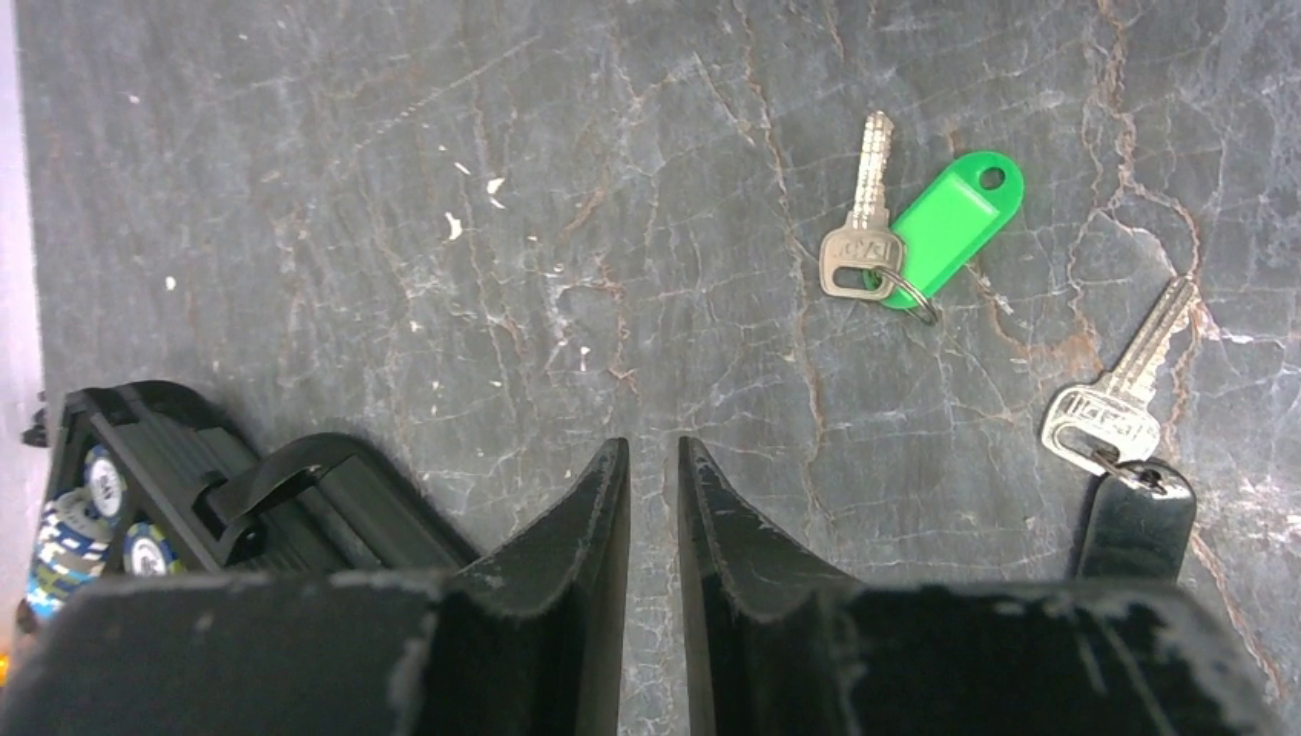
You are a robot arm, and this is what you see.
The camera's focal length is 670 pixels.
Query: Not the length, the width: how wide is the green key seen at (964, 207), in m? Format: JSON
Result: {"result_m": 0.022}
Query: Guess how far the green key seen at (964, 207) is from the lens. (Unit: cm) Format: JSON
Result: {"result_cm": 17.6}
